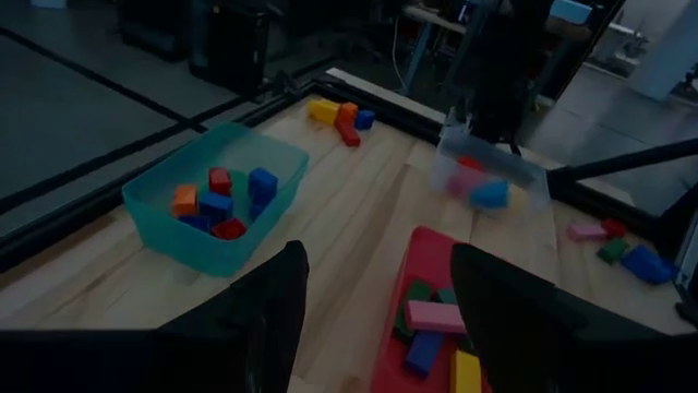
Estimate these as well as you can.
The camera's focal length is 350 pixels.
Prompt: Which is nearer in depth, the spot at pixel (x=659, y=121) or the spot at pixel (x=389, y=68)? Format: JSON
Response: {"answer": "spot at pixel (x=389, y=68)"}

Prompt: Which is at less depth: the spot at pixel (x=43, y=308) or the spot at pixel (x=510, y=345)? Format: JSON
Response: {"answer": "spot at pixel (x=510, y=345)"}

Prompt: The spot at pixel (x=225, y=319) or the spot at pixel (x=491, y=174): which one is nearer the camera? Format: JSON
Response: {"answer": "spot at pixel (x=225, y=319)"}

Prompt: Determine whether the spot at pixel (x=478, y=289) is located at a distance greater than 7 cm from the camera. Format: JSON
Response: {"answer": true}

